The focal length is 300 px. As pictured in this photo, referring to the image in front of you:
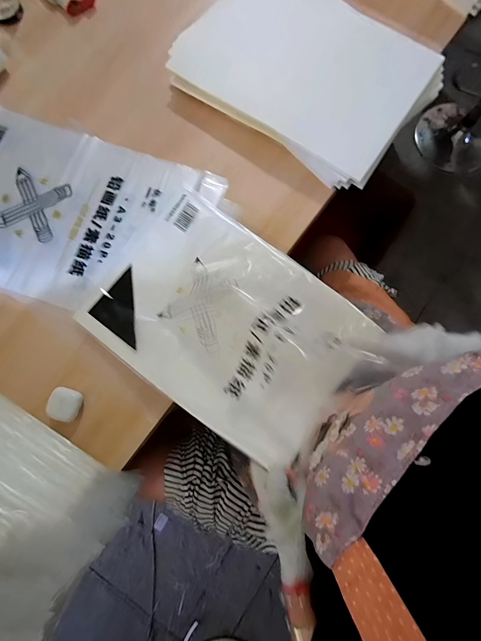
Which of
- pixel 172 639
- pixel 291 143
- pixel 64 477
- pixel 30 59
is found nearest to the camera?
pixel 64 477

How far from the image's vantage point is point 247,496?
0.479 meters

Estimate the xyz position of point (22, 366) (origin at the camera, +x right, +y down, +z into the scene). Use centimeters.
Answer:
(-35.7, 7.7, 48.1)

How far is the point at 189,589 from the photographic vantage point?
123.0 cm

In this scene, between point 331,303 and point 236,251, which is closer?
point 331,303

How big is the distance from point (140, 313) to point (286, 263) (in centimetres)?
25.7

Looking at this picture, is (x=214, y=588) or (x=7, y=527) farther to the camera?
(x=214, y=588)

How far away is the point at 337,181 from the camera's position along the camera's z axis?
1.732 ft

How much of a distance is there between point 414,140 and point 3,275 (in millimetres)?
1861

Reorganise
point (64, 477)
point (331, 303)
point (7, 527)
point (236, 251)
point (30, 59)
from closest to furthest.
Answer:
point (7, 527)
point (64, 477)
point (331, 303)
point (236, 251)
point (30, 59)

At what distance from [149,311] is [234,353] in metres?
0.171

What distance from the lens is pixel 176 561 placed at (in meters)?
1.255

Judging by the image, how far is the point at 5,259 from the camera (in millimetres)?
527

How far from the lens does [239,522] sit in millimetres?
474

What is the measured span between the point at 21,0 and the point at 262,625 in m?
2.151

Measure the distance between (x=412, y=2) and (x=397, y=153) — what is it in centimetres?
95.4

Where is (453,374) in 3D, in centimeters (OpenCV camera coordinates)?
(18.8, 4.8, 26.3)

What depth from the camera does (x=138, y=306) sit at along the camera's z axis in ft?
1.660

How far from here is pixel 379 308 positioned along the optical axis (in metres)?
0.559

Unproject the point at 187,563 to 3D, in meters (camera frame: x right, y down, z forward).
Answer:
(-0.234, 1.061, 1.268)

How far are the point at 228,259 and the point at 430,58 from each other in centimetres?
53.8

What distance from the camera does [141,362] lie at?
47.3 centimetres

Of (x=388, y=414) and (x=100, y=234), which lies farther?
(x=100, y=234)
